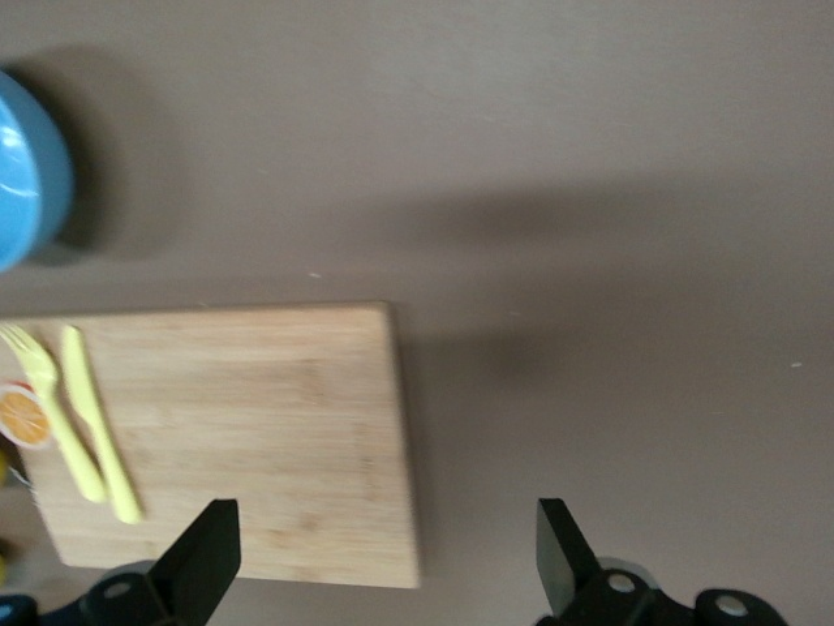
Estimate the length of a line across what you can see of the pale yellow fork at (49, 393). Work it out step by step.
True span ≈ 15.4 cm
Edges: (15, 326), (104, 500)
Apparent span = √((104 - 15)² + (500 - 326)²) = 195 px
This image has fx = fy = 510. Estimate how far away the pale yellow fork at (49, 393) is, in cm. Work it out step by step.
Distance = focal length · true span / apparent span = 510 · 15.4 / 195 = 40.3 cm
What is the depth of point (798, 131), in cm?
26.6
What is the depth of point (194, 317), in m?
0.345
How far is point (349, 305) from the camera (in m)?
0.330
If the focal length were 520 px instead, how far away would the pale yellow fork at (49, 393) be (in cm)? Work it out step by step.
Distance = focal length · true span / apparent span = 520 · 15.4 / 195 = 41.1 cm
